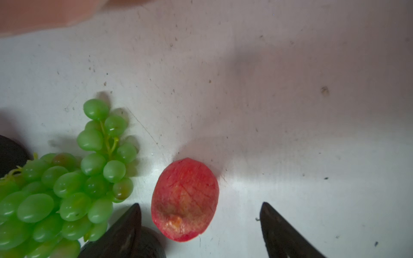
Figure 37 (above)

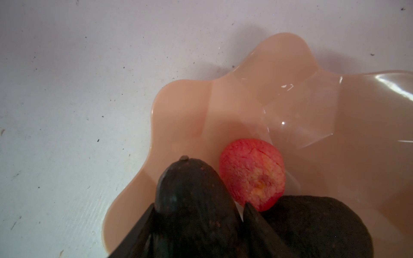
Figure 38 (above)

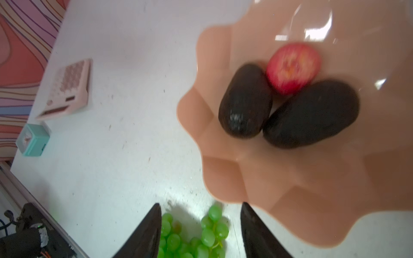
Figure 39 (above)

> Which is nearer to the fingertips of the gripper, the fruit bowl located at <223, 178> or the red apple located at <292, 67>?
fruit bowl
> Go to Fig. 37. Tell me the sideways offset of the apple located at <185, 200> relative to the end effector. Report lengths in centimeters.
0.8 left
